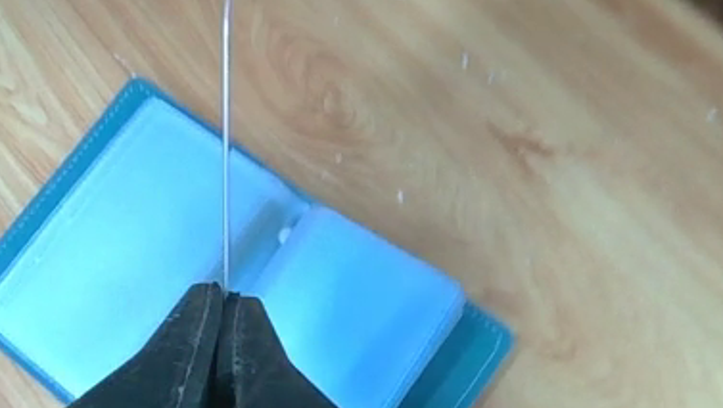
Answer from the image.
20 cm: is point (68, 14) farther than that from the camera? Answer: Yep.
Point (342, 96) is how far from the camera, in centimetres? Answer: 29.2 cm.
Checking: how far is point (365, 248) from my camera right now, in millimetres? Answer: 255 mm.
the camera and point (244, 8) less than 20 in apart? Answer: Yep.
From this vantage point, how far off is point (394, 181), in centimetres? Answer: 28.3 cm.
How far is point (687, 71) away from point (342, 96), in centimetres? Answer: 11.7 cm.
